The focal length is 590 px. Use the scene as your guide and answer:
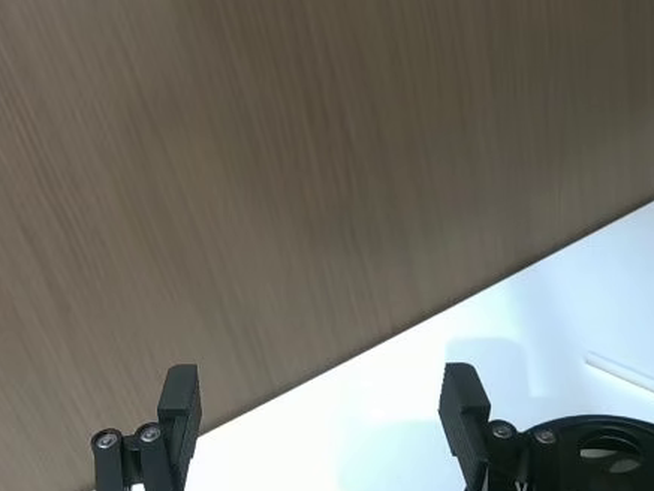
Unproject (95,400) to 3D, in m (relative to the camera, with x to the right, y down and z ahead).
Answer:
(-0.149, 0.099, 0.367)

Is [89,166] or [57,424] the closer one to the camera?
[89,166]

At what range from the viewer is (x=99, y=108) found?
12.73 inches

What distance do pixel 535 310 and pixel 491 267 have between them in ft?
0.199

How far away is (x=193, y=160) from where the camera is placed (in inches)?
14.02

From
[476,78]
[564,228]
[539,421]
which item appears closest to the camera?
[539,421]

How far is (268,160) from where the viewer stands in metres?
0.379

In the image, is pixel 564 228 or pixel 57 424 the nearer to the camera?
pixel 57 424

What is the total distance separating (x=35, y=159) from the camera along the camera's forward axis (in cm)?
31.4

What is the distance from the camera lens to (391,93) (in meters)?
0.407

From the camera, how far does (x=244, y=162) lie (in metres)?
0.371

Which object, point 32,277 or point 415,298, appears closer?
point 32,277

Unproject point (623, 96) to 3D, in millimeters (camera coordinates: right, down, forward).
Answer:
(251, -126, 513)

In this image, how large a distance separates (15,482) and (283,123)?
284 millimetres

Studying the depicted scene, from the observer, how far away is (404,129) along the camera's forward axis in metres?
0.420

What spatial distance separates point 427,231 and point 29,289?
28.0 cm

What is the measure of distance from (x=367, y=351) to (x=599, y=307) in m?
0.172

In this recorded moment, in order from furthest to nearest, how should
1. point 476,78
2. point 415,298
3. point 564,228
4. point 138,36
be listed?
point 564,228 > point 415,298 > point 476,78 > point 138,36

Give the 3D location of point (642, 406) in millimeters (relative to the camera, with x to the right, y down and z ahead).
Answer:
(180, 92, 339)

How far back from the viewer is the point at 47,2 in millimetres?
298

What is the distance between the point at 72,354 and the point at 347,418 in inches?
7.14

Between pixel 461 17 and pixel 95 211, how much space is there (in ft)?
0.916

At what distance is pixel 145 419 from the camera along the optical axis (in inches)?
15.23
